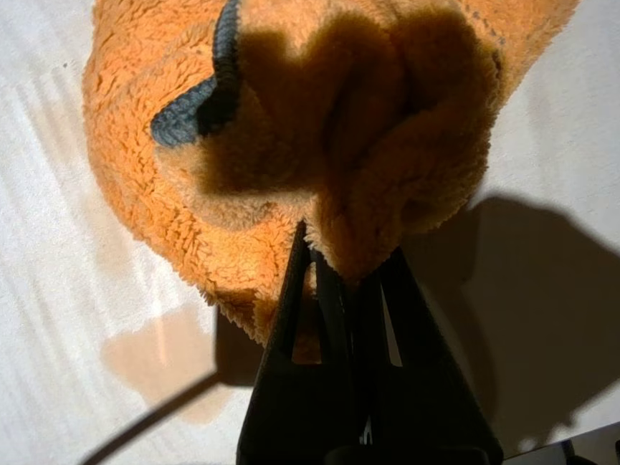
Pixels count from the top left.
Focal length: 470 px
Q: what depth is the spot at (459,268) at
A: 0.178 m or so.
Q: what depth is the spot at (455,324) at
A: 0.182 m or so.
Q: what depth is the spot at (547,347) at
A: 0.185 m or so.
